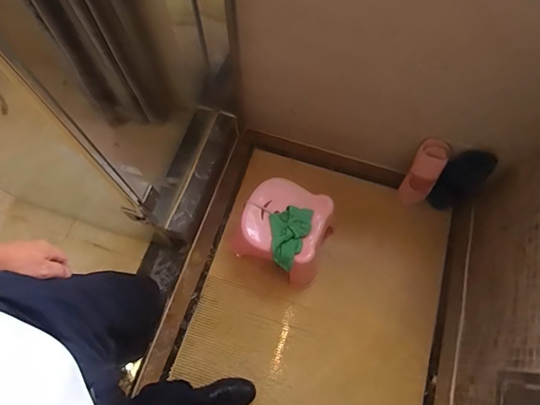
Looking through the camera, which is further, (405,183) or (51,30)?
(405,183)

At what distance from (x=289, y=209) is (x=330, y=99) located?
0.45m

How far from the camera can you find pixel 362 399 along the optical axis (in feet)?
4.07

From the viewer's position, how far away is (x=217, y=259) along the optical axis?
1.39 metres

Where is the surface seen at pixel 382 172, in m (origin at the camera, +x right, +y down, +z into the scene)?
(0.437, -0.118, 1.525)

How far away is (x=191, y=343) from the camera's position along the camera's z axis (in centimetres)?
131.5

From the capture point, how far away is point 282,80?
1317 mm

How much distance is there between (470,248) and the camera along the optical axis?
4.477ft

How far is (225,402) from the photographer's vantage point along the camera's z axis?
116.5 cm

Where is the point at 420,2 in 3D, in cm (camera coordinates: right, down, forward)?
(36.7, -48.9, 95.2)

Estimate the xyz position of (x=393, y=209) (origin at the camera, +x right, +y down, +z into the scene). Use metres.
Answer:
(0.447, 0.026, 1.431)

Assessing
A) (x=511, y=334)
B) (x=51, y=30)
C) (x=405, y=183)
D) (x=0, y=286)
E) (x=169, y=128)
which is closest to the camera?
(x=0, y=286)

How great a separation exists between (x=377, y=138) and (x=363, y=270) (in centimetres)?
49.6

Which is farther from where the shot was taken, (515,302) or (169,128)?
(169,128)

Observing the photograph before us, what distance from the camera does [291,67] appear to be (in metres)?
1.27

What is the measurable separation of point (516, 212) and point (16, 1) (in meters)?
1.81

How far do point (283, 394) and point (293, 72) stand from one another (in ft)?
3.38

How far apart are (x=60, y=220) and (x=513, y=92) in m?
1.56

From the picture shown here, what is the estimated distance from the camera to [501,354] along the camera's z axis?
1.08 m

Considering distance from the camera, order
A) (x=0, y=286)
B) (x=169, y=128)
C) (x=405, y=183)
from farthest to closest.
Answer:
(x=169, y=128) > (x=405, y=183) > (x=0, y=286)

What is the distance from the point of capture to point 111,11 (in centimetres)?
113.4

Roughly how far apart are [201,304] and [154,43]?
877 millimetres

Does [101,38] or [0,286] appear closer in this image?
[0,286]
